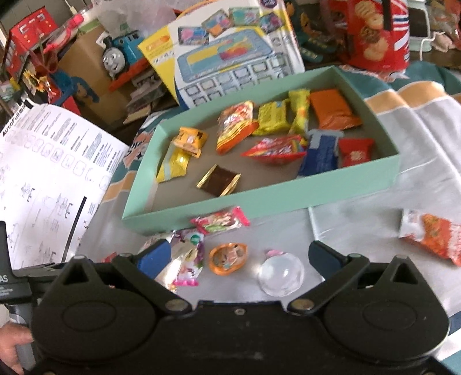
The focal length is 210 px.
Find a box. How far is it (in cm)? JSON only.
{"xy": [259, 202], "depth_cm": 24.5}
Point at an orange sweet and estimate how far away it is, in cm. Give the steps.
Pixel: (228, 257)
Opposite edges: (227, 243), (227, 275)
Span in pixels = 275 - 243 = 32 px
Physical span: about 3.8 cm
Depth = focal length * physical span / span in pixels = 210 * 3.8 / 32 = 24.9 cm
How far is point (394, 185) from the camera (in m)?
0.22
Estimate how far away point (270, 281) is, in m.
0.22
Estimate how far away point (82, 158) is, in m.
0.48
